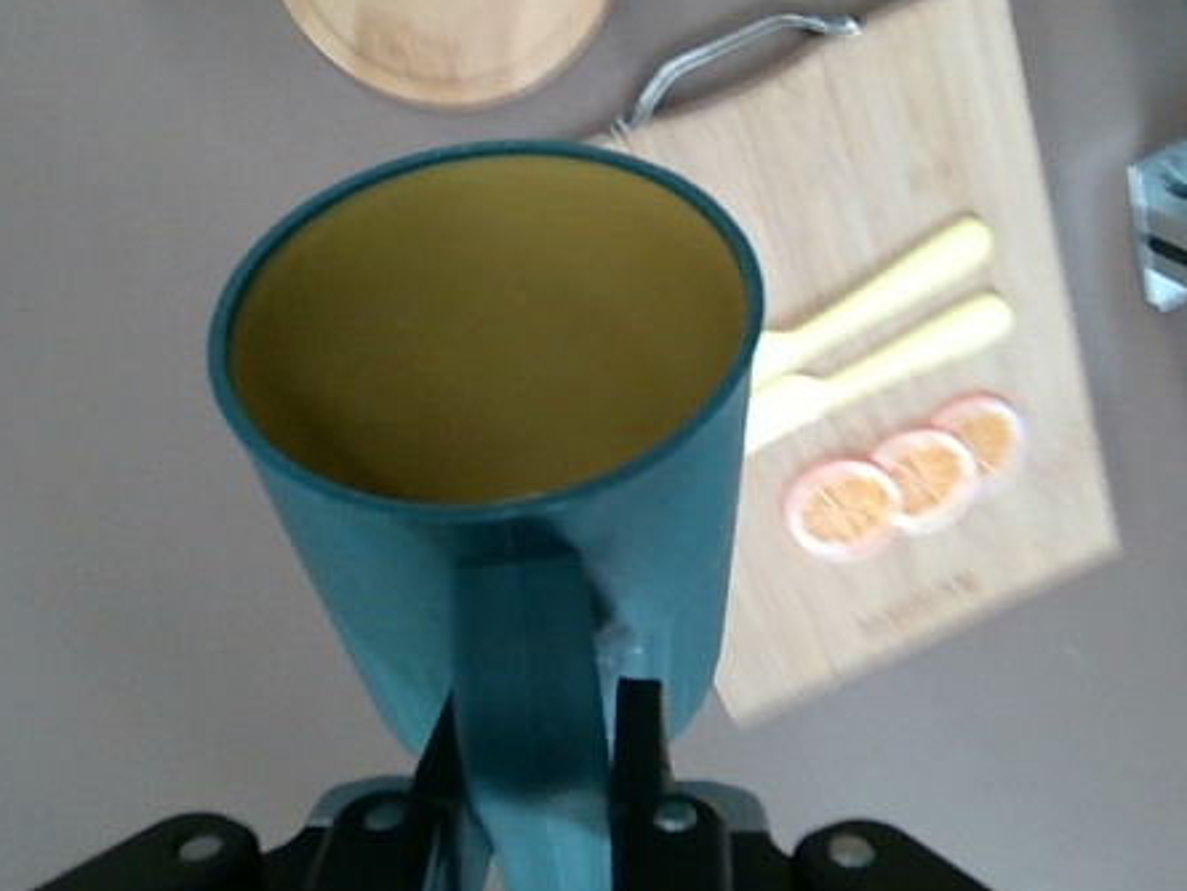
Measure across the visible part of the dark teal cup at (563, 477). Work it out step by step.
Actual size ≈ 11.6 cm
Endpoints: (399, 163), (689, 718)
Size in the image = √((689 - 399)² + (718 - 163)²) = 626 px
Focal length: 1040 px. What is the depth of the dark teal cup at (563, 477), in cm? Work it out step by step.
Depth = focal length × actual size / size in the image = 1040 × 11.6 / 626 = 19.3 cm
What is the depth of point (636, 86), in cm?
43.8
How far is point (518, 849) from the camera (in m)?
0.139
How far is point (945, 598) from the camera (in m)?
0.584
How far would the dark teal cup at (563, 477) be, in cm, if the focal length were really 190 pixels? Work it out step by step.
Depth = focal length × actual size / size in the image = 190 × 11.6 / 626 = 3.5 cm
